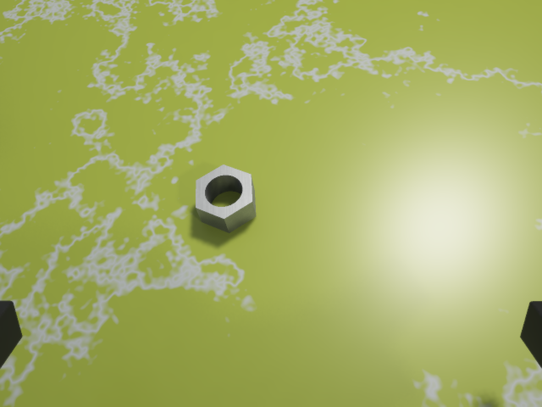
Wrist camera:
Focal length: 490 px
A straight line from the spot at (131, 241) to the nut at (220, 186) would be 3 cm long.
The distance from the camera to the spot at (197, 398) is 12 cm.
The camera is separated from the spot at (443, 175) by 14 cm.
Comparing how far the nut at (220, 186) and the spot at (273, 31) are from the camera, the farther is the spot at (273, 31).
